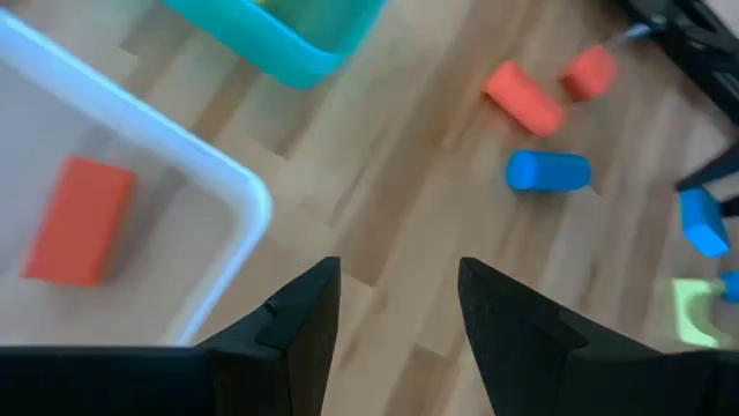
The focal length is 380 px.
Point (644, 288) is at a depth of 35 centimetres.
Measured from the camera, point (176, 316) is 21 centimetres away.
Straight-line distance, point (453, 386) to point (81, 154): 27 centimetres.
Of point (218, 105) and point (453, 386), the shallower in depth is point (218, 105).
